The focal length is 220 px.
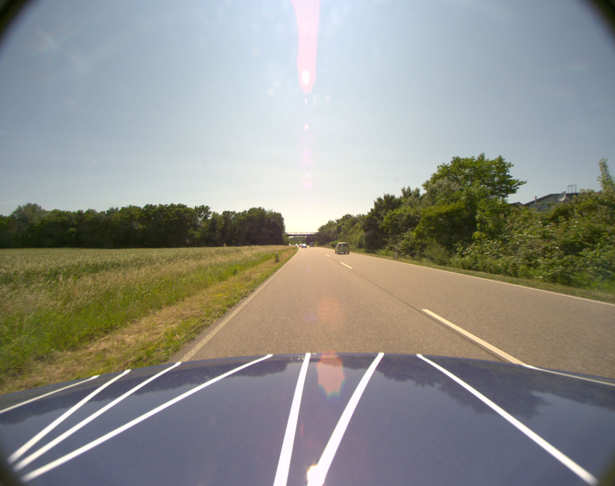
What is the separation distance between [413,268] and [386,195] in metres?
20.0

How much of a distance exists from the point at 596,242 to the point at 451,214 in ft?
25.7

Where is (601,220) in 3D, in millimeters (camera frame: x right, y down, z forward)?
(11699, -999, 8625)

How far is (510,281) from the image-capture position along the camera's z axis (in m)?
8.37

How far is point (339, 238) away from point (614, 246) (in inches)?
2397

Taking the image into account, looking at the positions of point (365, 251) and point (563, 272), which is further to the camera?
point (365, 251)

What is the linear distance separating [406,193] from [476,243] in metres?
22.7

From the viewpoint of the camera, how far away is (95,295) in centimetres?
598

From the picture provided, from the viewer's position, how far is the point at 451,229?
15.3 metres

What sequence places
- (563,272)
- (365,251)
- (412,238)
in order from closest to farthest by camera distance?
(563,272)
(412,238)
(365,251)

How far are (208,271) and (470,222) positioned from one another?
16697 mm

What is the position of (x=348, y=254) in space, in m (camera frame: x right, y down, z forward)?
(5.40, 1.14, 29.00)

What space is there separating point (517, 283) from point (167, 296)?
11820 mm

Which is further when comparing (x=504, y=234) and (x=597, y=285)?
(x=504, y=234)

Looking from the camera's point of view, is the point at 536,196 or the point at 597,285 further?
the point at 536,196

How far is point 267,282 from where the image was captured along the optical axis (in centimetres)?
935

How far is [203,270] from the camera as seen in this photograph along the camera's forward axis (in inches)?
434

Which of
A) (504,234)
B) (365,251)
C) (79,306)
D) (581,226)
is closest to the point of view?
(79,306)

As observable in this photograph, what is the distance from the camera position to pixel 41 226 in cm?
7899

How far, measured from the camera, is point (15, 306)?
468 centimetres

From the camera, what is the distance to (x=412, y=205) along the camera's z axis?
26000 millimetres

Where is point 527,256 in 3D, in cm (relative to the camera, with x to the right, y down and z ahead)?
(965, 48, 952)

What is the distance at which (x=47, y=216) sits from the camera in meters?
78.3
